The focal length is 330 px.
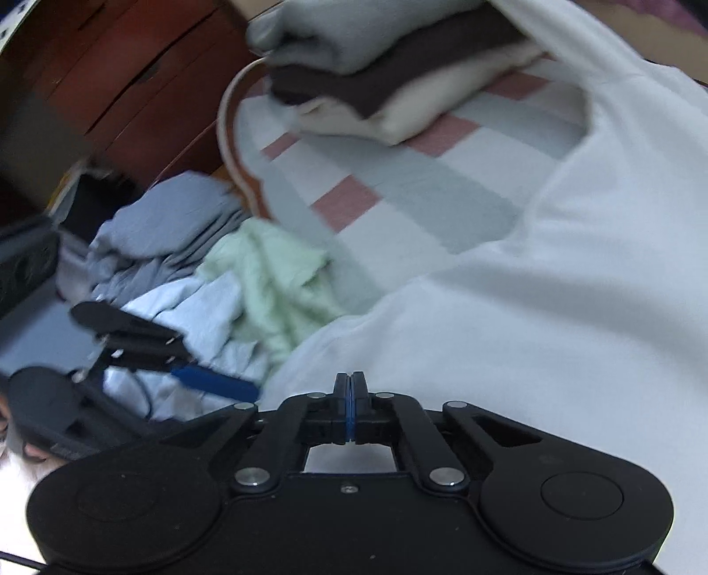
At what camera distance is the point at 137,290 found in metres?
0.38

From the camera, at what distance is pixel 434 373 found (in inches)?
6.80

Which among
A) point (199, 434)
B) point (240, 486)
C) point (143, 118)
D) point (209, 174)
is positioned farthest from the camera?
point (209, 174)

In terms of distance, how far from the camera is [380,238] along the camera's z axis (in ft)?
0.88

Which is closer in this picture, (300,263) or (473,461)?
(473,461)

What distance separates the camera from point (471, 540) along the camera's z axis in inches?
1.56

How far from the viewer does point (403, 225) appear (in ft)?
0.86

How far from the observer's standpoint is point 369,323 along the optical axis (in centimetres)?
18.8

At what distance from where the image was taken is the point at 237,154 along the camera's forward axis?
0.48 meters

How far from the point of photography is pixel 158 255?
36.8 centimetres

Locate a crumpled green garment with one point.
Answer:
(270,283)

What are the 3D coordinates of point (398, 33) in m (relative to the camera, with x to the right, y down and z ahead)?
(0.043, -0.239, 0.209)

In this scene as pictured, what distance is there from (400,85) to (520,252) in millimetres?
193

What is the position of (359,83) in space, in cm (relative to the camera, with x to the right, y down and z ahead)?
(1.0, -19.7, 24.0)

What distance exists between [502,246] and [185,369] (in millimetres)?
213

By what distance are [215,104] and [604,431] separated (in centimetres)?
67.7

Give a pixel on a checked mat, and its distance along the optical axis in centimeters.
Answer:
(398, 186), 28.7 centimeters

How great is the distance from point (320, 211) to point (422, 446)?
29.0cm

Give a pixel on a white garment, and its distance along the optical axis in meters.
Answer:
(552, 310), 0.155 meters

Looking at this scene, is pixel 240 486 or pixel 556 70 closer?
pixel 240 486
